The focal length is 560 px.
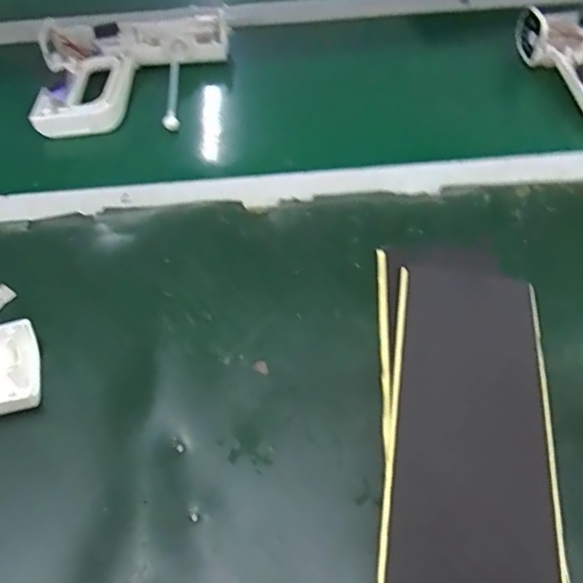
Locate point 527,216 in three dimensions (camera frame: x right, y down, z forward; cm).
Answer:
(20.3, -6.5, 49.0)

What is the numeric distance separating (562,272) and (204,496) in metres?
0.318

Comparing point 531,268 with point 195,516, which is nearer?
point 195,516

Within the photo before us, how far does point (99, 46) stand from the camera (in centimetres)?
64.3

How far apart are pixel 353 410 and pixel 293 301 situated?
10.1 cm

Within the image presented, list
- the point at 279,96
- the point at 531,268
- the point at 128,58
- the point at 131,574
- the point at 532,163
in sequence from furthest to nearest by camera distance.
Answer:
the point at 279,96 → the point at 128,58 → the point at 532,163 → the point at 531,268 → the point at 131,574

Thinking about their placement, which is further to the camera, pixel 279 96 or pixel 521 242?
pixel 279 96

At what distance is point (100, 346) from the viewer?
42.4cm

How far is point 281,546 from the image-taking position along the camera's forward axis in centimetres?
33.7

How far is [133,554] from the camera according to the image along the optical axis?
0.335 meters

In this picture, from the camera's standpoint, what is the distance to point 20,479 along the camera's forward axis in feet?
1.190

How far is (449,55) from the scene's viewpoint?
0.881 metres

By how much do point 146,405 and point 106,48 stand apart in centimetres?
46.3

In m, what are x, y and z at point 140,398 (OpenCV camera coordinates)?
(-0.107, 0.075, 0.396)

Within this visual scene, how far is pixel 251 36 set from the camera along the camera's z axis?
78.7 cm

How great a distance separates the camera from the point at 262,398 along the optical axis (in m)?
0.394

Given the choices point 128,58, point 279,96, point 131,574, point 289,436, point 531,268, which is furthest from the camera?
point 279,96

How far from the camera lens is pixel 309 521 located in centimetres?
34.7

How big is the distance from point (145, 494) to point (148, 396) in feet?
0.221

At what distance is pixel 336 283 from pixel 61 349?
219 mm

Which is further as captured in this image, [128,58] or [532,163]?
[128,58]

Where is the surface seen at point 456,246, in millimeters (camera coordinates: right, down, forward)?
(136, -38, 467)

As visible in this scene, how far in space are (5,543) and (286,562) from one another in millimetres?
170
